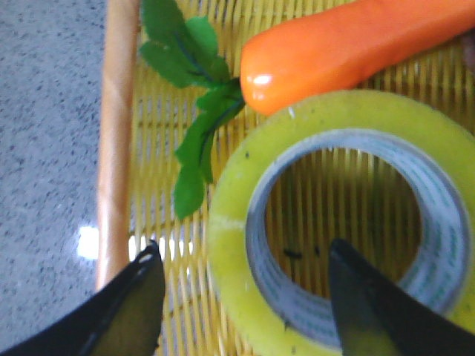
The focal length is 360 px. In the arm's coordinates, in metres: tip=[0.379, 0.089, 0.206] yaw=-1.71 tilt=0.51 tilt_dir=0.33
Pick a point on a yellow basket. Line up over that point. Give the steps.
Yellow basket: at (139, 167)
Where the gripper would land: (261, 254)
Offset right in the picture ≈ -0.052 m
Offset up in the picture ≈ 0.038 m
Picture right, in the arm's axes = (cos(yaw), sin(yaw)) = (cos(-1.71), sin(-1.71)) = (-0.139, -0.990)
Picture up, in the arm's axes = (-sin(yaw), cos(yaw)) = (0.990, -0.139)
Move = offset right × picture right + offset up × picture up = -0.052 × (-0.139, -0.990) + 0.038 × (0.990, -0.139) = (0.045, 0.046) m
New position = tip + move = (0.379, 0.089) + (0.045, 0.046) = (0.424, 0.135) m
Length of the move = √(0.045² + 0.046²) = 0.064 m
Lined up to begin with (within 0.02 m)? 0.064 ≥ 0.02, so no
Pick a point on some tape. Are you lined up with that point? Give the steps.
Tape: at (387, 125)
Where the gripper would land: (261, 254)
Offset right in the picture ≈ 0.051 m
Offset up in the picture ≈ 0.048 m
Picture right, in the arm's axes = (cos(yaw), sin(yaw)) = (cos(-1.71), sin(-1.71)) = (-0.139, -0.990)
Picture up, in the arm's axes = (-sin(yaw), cos(yaw)) = (0.990, -0.139)
Move = offset right × picture right + offset up × picture up = 0.051 × (-0.139, -0.990) + 0.048 × (0.990, -0.139) = (0.040, -0.057) m
New position = tip + move = (0.379, 0.089) + (0.040, -0.057) = (0.419, 0.032) m
Length of the move = √(0.040² + (-0.057)²) = 0.070 m
Lined up (within 0.02 m)? 0.070 ≥ 0.02, so no
